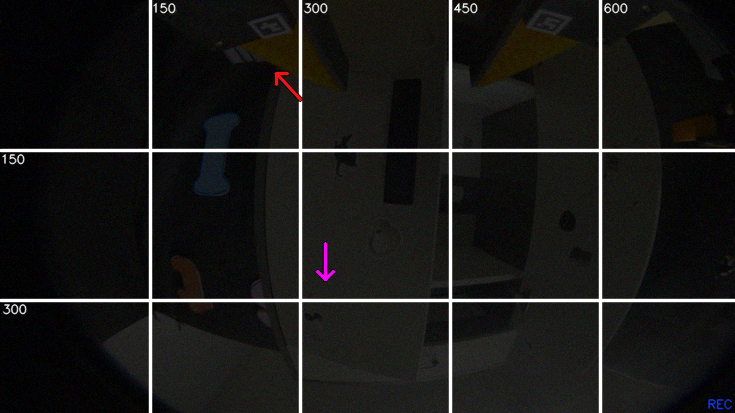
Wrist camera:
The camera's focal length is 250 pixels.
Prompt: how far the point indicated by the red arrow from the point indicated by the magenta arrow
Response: ~36.3 centimetres

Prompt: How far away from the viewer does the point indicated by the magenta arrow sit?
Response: ~35.0 centimetres

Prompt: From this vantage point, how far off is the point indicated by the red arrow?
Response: ~31.3 centimetres

